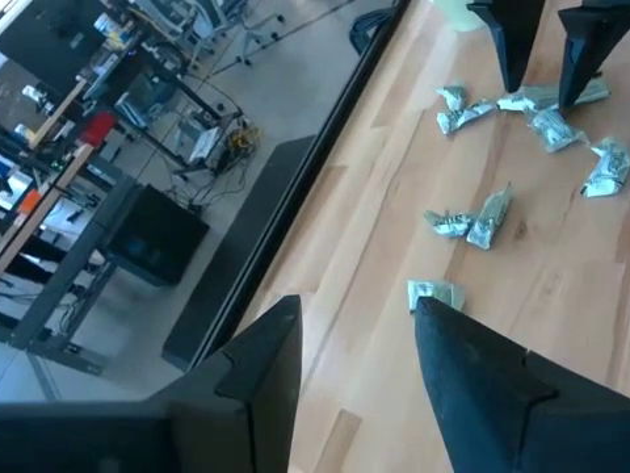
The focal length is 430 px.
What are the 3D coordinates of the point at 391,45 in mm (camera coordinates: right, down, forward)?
(107, -266, 591)

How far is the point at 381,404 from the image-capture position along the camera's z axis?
0.30 m

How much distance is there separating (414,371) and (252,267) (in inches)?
9.75

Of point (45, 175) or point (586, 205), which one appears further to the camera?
point (45, 175)

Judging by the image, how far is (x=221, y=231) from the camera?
2.69 meters

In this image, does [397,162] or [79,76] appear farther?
[79,76]

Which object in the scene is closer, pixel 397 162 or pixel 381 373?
pixel 381 373

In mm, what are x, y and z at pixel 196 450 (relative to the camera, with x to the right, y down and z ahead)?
(-11, 20, 40)

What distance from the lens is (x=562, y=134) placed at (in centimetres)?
31.0

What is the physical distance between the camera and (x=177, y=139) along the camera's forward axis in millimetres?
3622

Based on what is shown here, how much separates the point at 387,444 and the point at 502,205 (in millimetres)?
188

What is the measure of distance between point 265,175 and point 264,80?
1428mm

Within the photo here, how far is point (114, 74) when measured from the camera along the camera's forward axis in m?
2.99

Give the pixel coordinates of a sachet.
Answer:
(437, 292)

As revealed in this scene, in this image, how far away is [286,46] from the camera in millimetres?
3847

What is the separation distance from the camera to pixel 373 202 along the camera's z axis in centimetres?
43.1

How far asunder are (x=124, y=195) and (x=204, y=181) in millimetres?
732

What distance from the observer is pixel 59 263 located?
2.60 m
